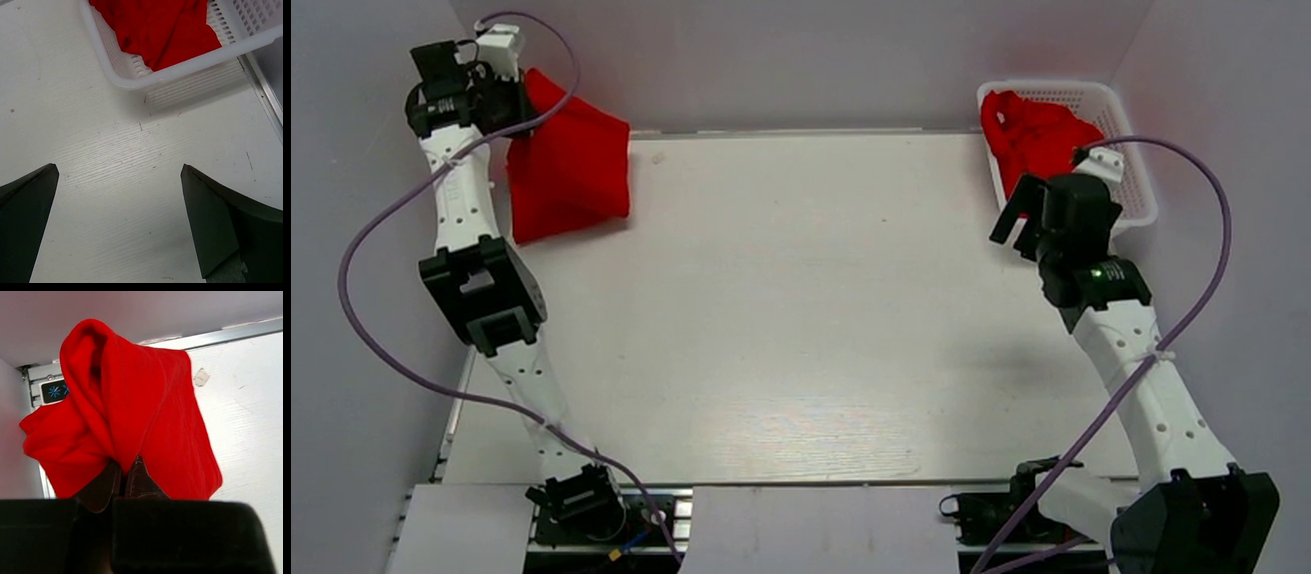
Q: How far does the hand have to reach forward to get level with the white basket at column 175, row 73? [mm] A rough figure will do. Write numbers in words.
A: One hundred fifty-seven millimetres.
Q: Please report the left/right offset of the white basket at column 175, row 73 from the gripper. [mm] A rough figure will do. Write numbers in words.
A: Sixty-one millimetres to the right.
